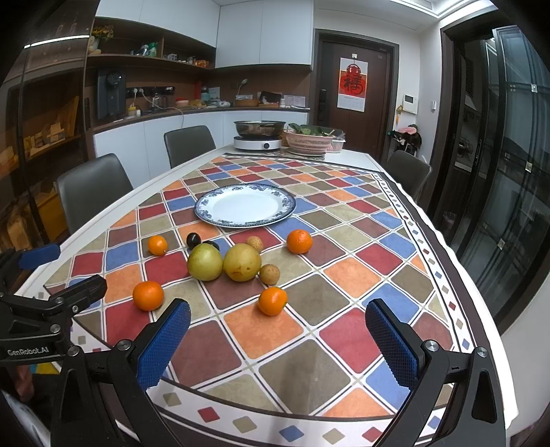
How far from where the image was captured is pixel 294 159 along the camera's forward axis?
85.3cm

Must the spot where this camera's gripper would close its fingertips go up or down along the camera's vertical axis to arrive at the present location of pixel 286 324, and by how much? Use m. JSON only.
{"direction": "down", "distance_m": 0.060}

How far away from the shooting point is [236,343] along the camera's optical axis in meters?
0.198

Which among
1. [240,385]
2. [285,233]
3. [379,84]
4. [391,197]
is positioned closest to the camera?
[240,385]

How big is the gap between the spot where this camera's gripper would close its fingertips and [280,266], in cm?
17.3

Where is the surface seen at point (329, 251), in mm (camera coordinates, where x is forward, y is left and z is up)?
(338, -83, -24)

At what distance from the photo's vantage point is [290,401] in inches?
5.84

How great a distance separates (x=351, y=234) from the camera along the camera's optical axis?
1.271ft

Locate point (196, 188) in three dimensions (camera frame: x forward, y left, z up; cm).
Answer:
(54.7, 22.6, 13.4)

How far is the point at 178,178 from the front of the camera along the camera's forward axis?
62.2 centimetres

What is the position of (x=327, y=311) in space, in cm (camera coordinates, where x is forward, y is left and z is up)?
(23.9, -5.9, -8.9)

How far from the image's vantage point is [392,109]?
1.807m

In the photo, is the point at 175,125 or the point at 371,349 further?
the point at 175,125

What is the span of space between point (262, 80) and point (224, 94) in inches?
18.66

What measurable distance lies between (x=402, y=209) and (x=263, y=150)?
0.724 metres

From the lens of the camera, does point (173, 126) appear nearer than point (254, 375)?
No

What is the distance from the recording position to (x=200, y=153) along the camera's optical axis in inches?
42.27

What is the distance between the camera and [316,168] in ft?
2.493

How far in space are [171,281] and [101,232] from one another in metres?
0.267

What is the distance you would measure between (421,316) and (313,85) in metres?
2.405

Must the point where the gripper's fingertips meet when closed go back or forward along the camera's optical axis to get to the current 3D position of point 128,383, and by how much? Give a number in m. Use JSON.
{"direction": "back", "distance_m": 0.088}

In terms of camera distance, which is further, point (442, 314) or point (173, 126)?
point (173, 126)

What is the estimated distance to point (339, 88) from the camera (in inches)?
76.59

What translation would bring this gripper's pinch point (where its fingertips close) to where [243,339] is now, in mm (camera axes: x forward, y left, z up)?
(74, 38, -71)

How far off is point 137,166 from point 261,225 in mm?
1127

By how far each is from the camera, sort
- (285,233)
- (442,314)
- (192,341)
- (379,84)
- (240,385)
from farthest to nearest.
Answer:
(379,84) → (285,233) → (442,314) → (192,341) → (240,385)

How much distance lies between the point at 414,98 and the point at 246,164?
2.256 meters
